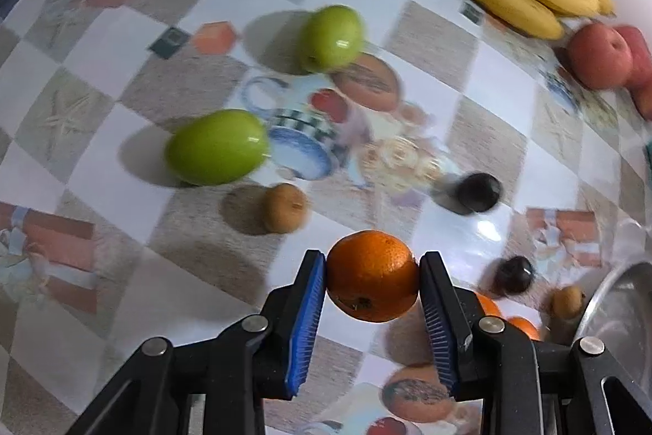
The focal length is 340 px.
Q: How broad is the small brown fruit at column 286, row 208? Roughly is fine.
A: about 2cm
